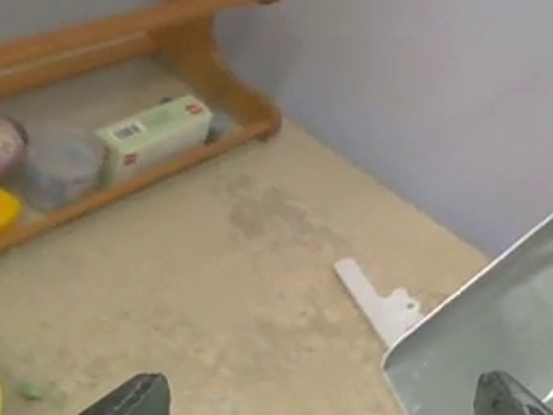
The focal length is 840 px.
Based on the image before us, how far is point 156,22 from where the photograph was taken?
2.324 feet

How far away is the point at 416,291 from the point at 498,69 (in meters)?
0.228

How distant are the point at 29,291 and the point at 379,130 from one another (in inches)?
16.67

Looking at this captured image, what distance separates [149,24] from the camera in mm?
705

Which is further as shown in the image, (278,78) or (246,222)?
(278,78)

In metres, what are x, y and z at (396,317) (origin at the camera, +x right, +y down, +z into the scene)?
(0.106, 0.096, 0.723)

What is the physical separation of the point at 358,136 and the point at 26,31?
39.4 cm

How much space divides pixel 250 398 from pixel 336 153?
0.357 metres

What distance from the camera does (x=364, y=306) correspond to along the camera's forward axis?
0.729 metres

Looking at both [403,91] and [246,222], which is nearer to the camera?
[246,222]

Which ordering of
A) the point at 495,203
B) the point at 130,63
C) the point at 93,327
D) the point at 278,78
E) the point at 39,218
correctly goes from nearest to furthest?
the point at 93,327, the point at 39,218, the point at 495,203, the point at 130,63, the point at 278,78

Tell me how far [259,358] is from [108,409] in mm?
550

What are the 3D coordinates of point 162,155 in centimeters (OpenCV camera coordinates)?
(-10.1, -4.6, 77.3)

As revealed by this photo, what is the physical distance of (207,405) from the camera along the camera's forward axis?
618mm

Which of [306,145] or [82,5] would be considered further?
[306,145]

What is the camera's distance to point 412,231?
0.839 m

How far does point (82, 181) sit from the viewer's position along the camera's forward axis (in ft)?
2.351

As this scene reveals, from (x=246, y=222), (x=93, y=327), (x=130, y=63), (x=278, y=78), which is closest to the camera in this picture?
(x=93, y=327)

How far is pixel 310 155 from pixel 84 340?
1.141 ft

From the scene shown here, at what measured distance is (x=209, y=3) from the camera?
75.0 cm

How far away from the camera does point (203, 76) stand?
0.909 meters

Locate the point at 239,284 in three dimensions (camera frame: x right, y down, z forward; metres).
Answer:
(-0.030, 0.067, 0.721)

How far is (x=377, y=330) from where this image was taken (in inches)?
28.13
